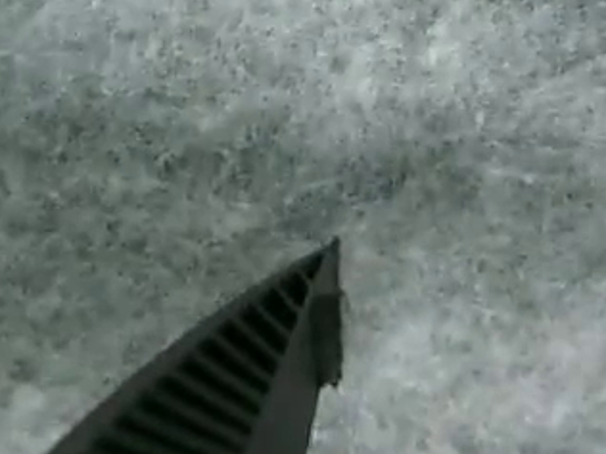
Checking: how far is the surface at (108, 165) from my camera right now?
Answer:
17.2cm
Checking: how far is the surface at (64, 207) from my camera right now?
Answer:
17.2cm
Checking: how far is the surface at (50, 117) from my camera right now?
Answer:
17.4cm
